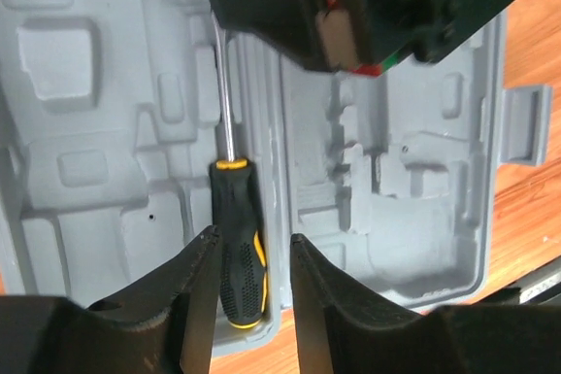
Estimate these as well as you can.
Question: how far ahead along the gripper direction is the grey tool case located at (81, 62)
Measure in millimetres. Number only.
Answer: 65

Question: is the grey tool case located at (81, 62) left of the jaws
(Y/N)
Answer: Y

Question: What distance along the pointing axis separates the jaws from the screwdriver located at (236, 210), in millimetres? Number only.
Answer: 25

